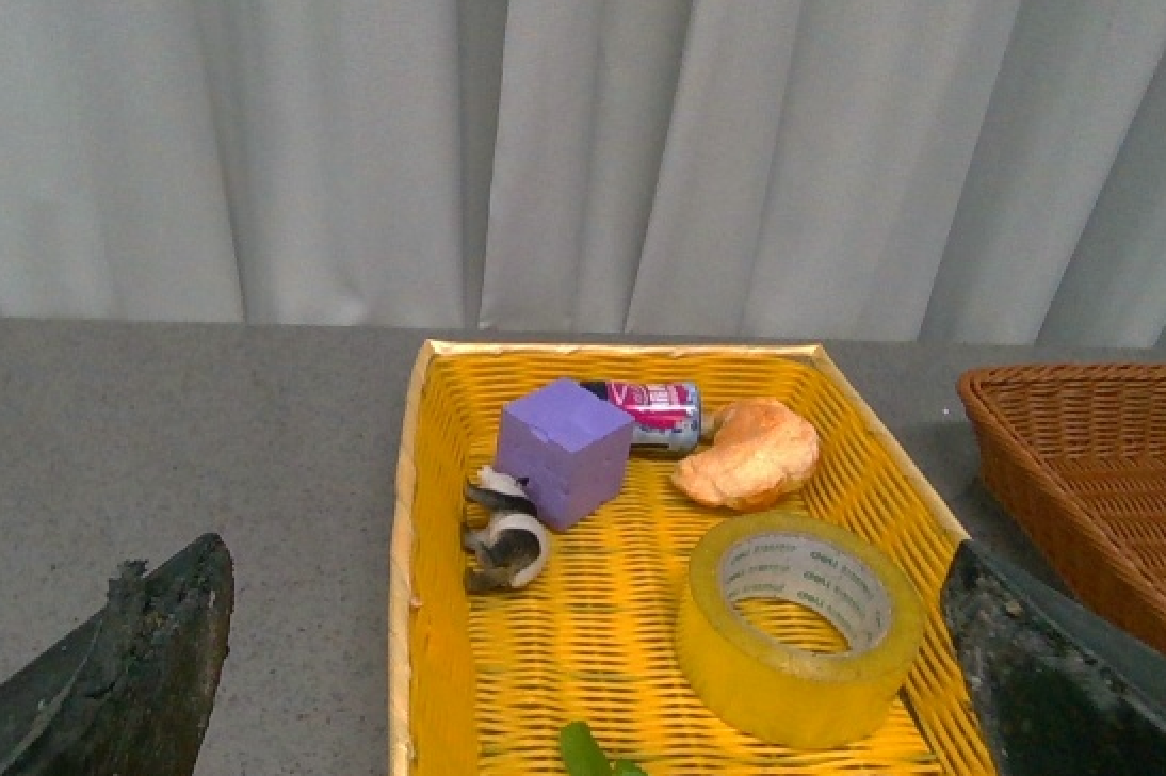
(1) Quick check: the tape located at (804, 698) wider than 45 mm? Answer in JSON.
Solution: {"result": true}
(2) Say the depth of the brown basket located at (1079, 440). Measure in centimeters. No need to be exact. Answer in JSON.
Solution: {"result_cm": 59}
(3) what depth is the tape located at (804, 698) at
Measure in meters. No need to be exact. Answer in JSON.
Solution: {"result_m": 0.37}
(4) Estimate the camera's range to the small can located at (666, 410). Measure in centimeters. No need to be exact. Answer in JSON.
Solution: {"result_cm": 54}
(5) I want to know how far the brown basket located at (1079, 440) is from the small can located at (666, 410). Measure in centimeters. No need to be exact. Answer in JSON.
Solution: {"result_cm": 30}
